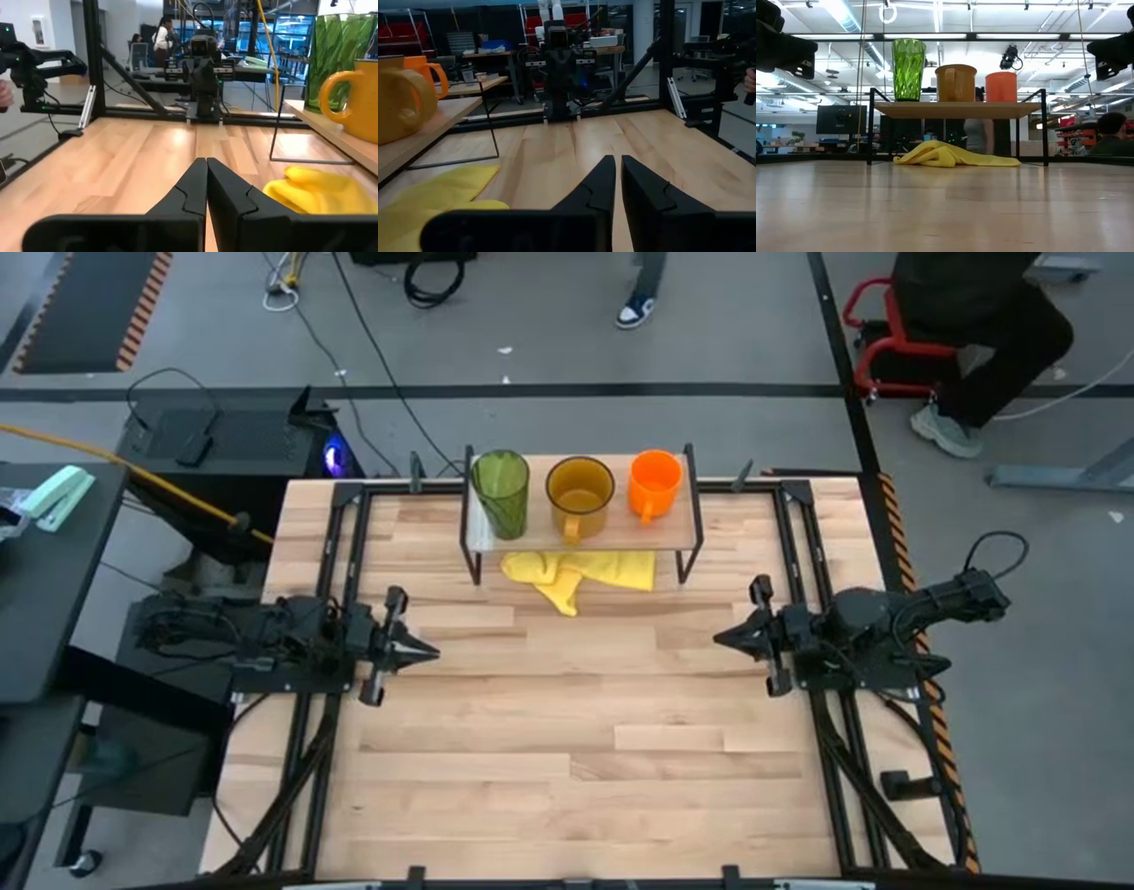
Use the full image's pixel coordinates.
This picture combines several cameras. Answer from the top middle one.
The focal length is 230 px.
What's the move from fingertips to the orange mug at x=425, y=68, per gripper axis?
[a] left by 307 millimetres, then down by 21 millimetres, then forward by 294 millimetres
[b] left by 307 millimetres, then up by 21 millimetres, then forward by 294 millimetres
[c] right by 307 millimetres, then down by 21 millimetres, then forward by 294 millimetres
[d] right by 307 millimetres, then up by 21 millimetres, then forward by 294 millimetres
[b] left by 307 millimetres, then up by 21 millimetres, then forward by 294 millimetres
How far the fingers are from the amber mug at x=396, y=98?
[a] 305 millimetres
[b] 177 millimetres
[a] 305 millimetres
